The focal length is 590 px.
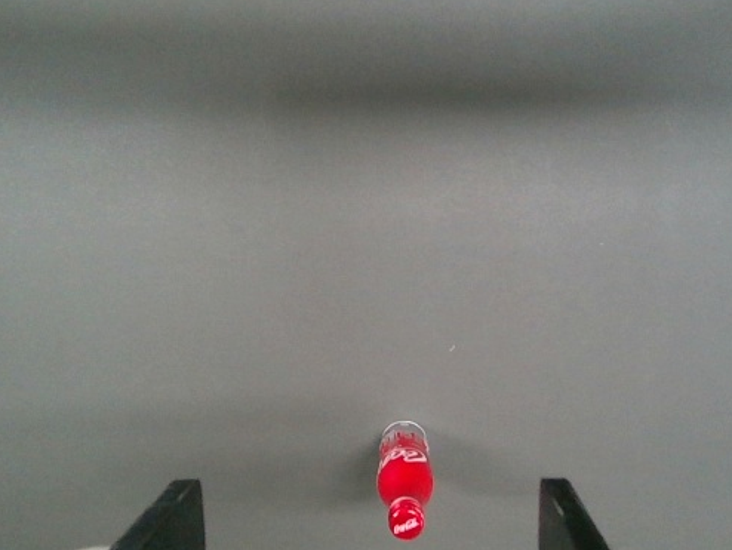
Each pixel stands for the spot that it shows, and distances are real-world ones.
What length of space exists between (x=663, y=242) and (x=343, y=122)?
0.36 m

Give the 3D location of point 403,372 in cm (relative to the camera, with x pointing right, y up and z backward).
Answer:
(4.1, -10.5, -62.5)

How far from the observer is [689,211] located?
596mm

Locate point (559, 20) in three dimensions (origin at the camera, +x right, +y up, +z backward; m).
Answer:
(0.196, 0.259, -0.594)

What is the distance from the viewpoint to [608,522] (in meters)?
0.64

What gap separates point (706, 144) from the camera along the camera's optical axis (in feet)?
1.94

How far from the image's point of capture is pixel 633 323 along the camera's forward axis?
60.6cm

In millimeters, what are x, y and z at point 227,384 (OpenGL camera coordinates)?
(-147, -118, -637)

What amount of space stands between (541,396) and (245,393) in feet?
1.04

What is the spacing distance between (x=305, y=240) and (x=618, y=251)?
1.078 ft

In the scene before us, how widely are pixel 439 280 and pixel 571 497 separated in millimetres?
496

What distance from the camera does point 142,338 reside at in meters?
0.64

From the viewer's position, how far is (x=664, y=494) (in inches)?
24.41

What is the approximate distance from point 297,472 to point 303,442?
0.03m

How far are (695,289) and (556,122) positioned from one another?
0.23 m

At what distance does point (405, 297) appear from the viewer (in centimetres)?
62.1

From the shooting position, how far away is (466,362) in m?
0.62

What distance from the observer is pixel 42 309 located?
25.36 inches
